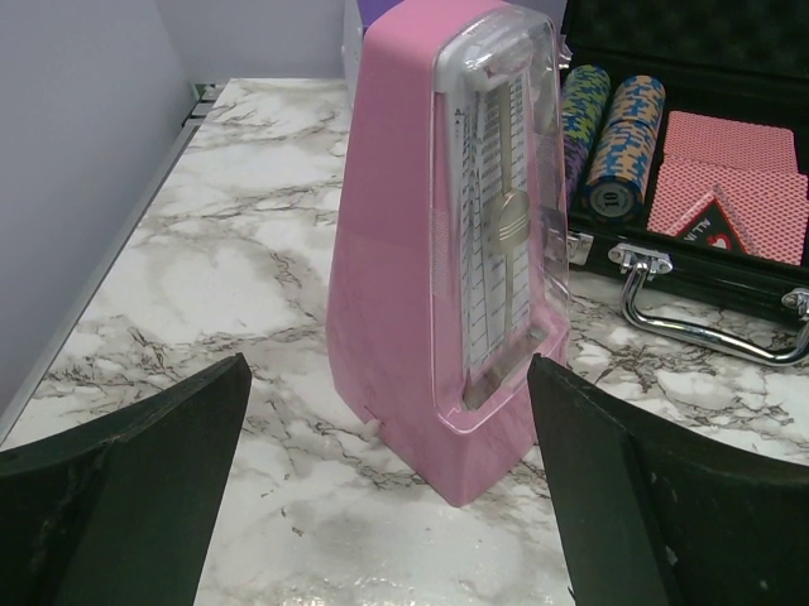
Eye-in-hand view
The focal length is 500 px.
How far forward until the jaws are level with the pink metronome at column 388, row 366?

3.6cm

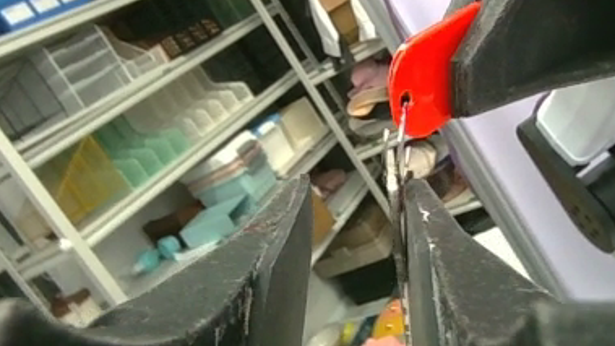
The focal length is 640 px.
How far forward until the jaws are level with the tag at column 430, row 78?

1.1cm

